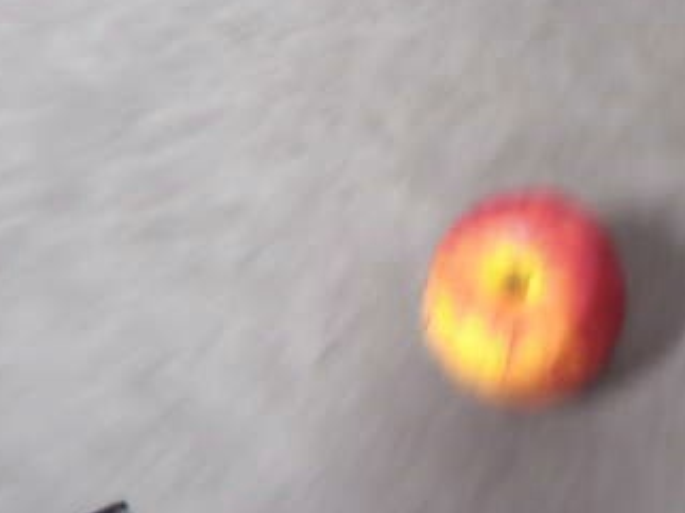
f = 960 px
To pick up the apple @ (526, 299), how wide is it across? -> 7.1 centimetres
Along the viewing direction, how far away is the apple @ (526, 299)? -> 32.3 centimetres
